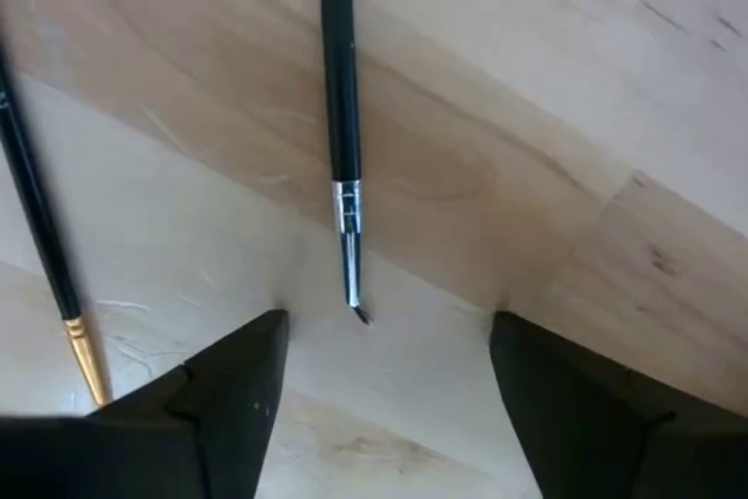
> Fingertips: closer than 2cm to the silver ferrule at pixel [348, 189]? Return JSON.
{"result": false}
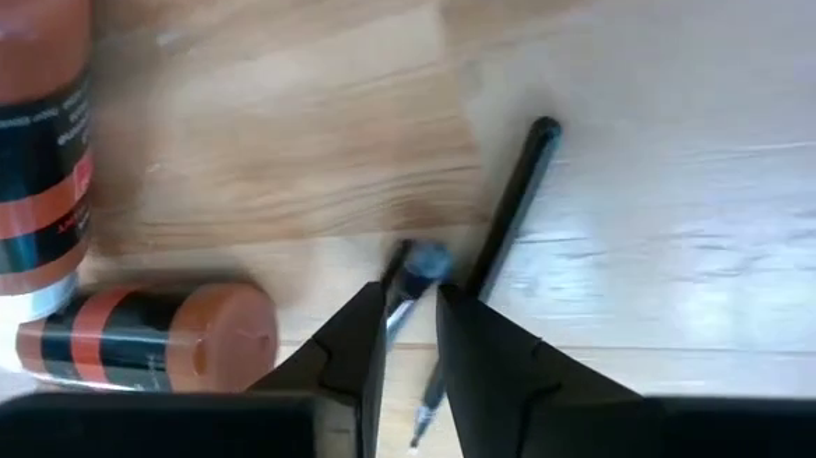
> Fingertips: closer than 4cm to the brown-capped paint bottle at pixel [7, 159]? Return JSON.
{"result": false}
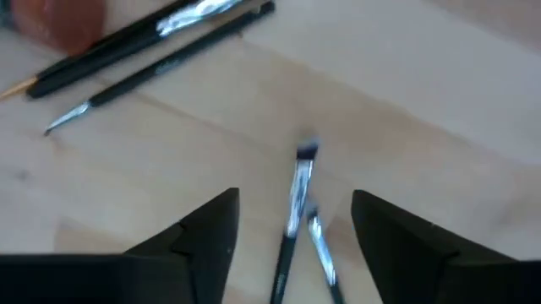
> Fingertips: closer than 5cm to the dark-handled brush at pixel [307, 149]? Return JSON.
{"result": true}
